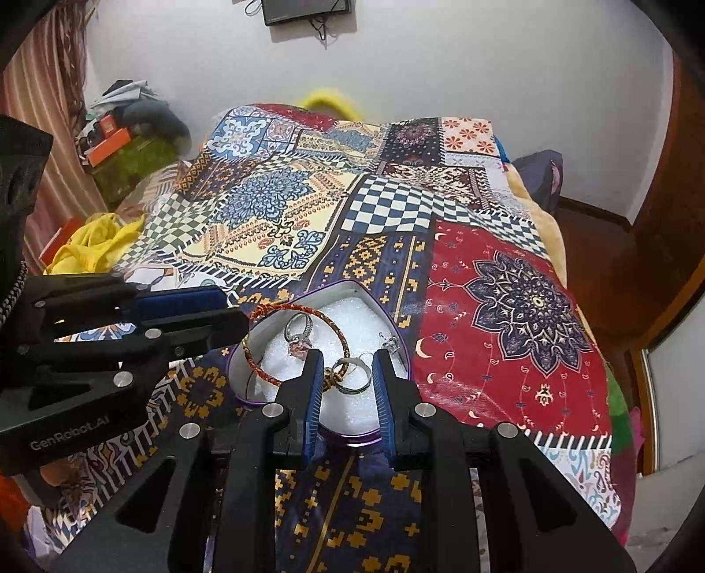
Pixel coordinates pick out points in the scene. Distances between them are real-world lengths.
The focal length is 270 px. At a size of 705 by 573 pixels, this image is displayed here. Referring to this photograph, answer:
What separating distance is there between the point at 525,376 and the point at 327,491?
133 mm

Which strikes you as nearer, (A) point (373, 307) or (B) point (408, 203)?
(A) point (373, 307)

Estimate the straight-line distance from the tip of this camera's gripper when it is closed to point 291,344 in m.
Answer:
0.041

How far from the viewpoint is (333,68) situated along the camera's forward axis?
0.972 metres

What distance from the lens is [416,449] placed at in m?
0.066

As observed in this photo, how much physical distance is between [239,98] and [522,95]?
4.826 feet

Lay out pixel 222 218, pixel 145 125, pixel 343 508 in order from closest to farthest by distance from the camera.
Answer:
pixel 343 508
pixel 222 218
pixel 145 125

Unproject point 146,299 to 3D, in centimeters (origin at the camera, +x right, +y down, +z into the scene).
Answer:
(-9.6, 0.4, 10.7)

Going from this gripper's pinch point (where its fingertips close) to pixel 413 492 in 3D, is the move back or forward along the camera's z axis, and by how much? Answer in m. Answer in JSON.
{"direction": "back", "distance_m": 0.027}

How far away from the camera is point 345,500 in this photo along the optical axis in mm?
106

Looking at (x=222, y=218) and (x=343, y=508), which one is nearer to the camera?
(x=343, y=508)

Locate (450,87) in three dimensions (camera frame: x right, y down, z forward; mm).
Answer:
(497, -950, 937)

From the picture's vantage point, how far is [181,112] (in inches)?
46.99

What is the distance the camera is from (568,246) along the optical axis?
1.062 metres

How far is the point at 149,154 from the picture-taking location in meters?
1.169

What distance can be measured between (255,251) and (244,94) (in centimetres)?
141.0

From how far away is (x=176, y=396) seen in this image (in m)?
0.161

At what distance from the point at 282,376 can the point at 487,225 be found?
281 mm

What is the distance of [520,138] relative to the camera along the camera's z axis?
1018 millimetres

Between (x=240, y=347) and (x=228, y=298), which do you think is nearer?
(x=240, y=347)

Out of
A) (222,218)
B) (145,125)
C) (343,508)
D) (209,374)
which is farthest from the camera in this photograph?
(145,125)

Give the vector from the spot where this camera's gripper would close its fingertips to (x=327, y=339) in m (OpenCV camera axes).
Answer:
(-0.011, -0.008, 0.031)

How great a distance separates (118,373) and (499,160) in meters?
0.661

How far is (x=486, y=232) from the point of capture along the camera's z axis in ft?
0.811

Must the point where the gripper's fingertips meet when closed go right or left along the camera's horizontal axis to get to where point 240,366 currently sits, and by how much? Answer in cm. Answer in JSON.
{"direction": "left", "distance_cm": 6.0}

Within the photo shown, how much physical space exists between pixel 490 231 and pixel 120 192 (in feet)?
5.956

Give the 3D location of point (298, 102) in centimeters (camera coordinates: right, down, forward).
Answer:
(-23.0, -96.9, 113.8)
